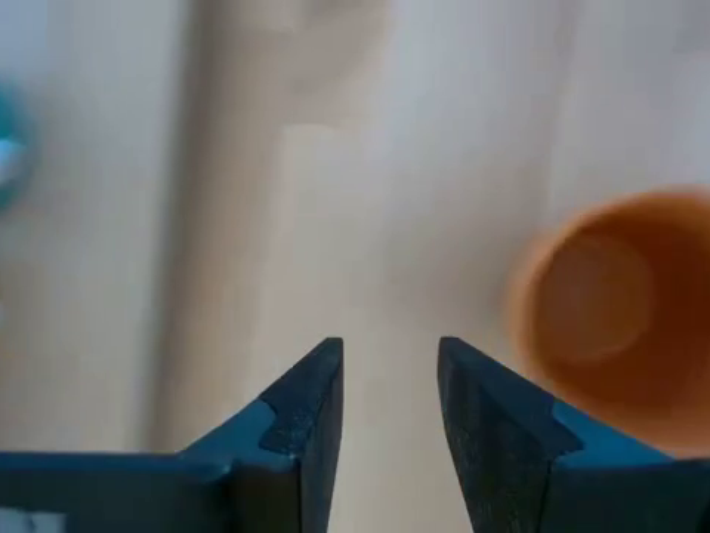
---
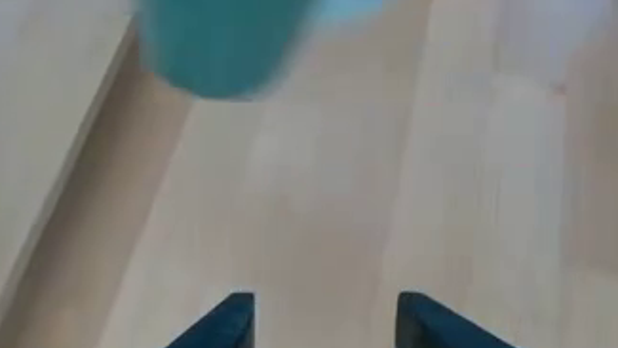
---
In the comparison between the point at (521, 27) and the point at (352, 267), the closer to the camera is the point at (352, 267).
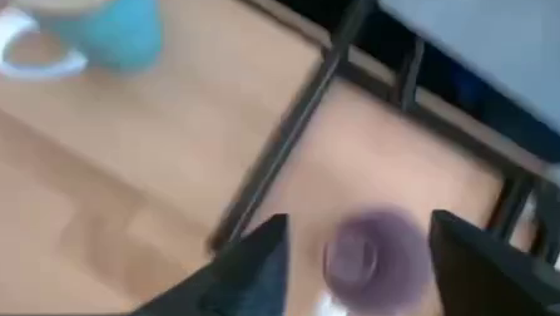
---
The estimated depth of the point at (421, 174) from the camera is 0.41 metres.
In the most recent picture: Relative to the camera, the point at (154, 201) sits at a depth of 0.36 metres.
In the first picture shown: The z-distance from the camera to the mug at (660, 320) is 0.23 metres.
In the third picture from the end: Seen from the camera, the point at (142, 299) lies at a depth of 0.24 metres.
